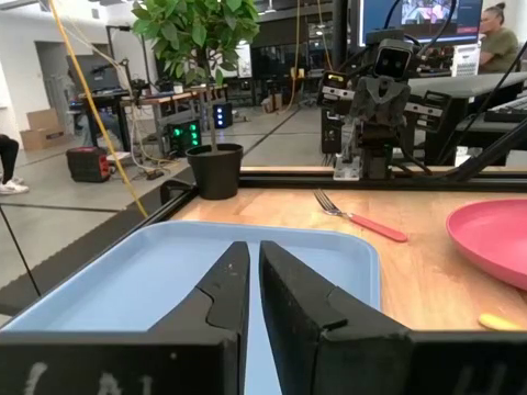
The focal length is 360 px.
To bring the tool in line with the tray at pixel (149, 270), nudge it left.
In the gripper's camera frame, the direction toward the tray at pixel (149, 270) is down.
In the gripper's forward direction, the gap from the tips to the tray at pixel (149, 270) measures 33.4 cm.
